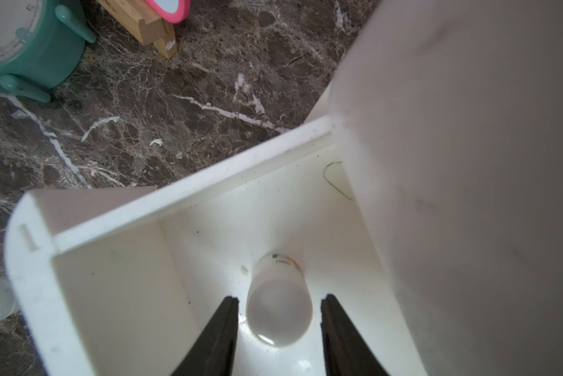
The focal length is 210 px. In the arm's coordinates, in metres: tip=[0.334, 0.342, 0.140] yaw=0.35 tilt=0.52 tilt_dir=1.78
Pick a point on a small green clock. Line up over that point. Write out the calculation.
Small green clock: pixel (33, 34)
Going straight down, the gripper lands at: (268, 246)
Gap right in the picture ≈ -0.190 m
Gap up in the picture ≈ 0.166 m
Picture right, in the arm's axes = (cos(yaw), sin(yaw)) = (cos(0.35), sin(0.35)) = (0.939, 0.343)
Picture up, in the arm's axes = (-sin(yaw), cos(yaw)) = (-0.343, 0.939)
Move = gap right × picture right + gap up × picture up = -0.190 × (0.939, 0.343) + 0.166 × (-0.343, 0.939) = (-0.235, 0.091) m
Goal = tip + move = (0.334, 0.342) + (-0.235, 0.091) = (0.099, 0.433) m
Length of the move = √((-0.235)² + 0.091²) = 0.252 m
Lined up before moving (within 0.02 m)? 0.252 ≥ 0.02, so no
